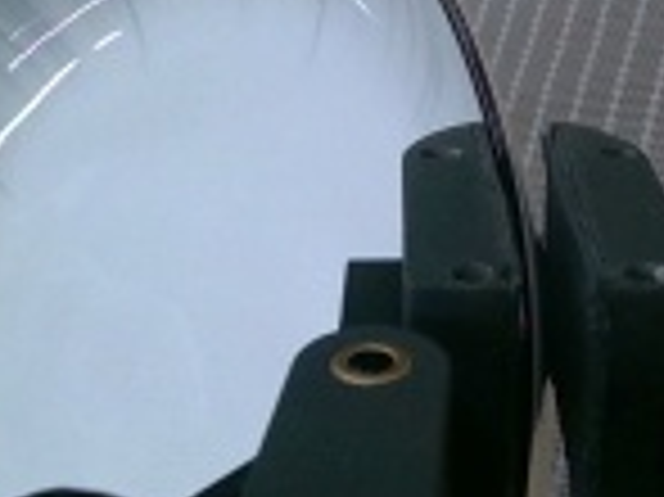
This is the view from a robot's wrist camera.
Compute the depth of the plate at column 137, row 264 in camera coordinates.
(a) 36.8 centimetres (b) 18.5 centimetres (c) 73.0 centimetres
(b) 18.5 centimetres

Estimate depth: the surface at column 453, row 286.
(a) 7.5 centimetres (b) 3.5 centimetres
(a) 7.5 centimetres

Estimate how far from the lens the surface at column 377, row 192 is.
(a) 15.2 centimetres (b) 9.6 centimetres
(a) 15.2 centimetres

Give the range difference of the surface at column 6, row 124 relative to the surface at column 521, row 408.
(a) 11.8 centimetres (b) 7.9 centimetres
(a) 11.8 centimetres

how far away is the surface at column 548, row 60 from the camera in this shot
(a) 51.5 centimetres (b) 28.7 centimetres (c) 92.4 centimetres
(b) 28.7 centimetres

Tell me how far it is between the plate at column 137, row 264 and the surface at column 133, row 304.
0.7 centimetres

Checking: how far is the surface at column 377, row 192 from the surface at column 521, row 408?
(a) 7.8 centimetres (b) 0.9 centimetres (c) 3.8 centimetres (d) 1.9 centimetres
(a) 7.8 centimetres

